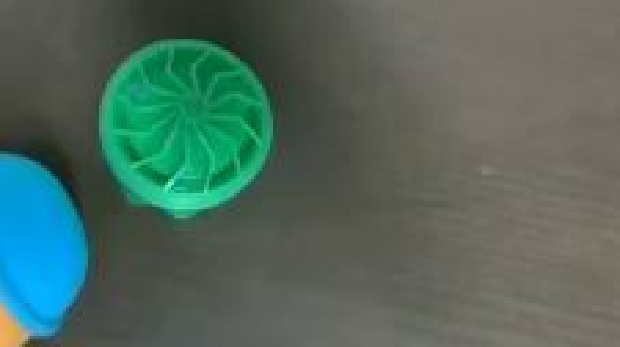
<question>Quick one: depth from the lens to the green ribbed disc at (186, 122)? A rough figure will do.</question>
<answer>26 centimeters</answer>
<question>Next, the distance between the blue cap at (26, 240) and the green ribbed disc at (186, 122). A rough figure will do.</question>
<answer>6 centimeters</answer>
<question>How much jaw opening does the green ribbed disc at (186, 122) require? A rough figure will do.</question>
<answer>5 centimeters</answer>
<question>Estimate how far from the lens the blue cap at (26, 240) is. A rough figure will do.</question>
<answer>23 centimeters</answer>
